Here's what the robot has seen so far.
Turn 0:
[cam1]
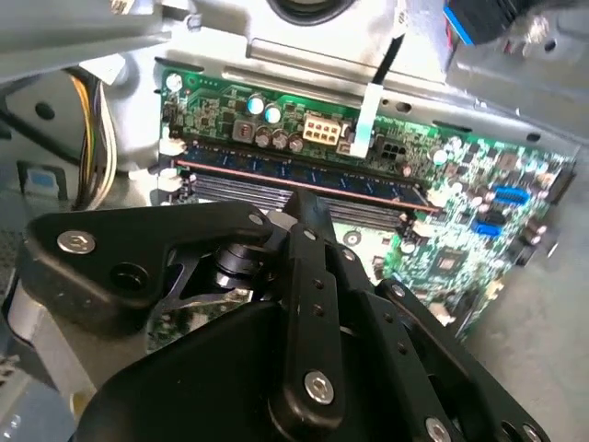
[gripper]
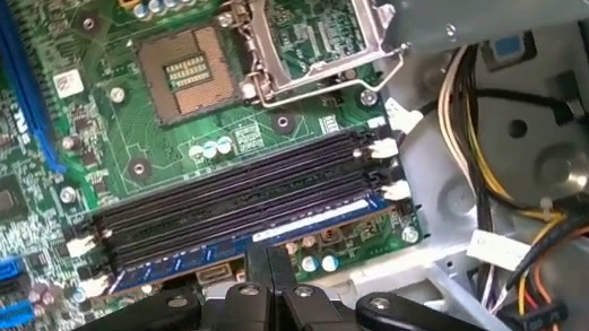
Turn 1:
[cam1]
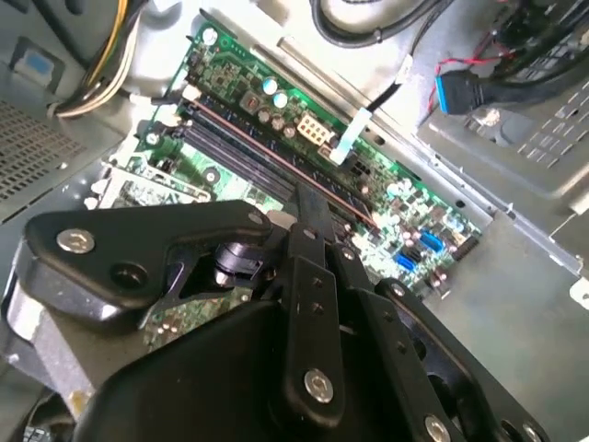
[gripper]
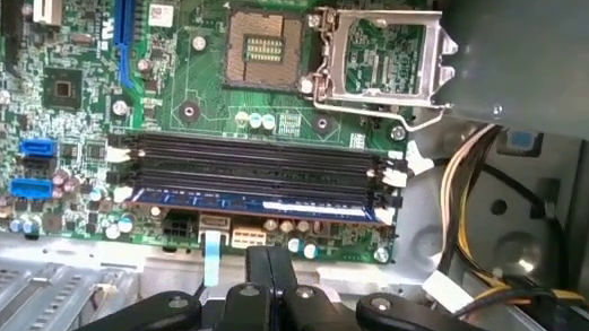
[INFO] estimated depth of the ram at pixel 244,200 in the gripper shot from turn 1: 0.24 metres
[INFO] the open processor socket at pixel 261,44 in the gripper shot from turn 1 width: 0.04 metres
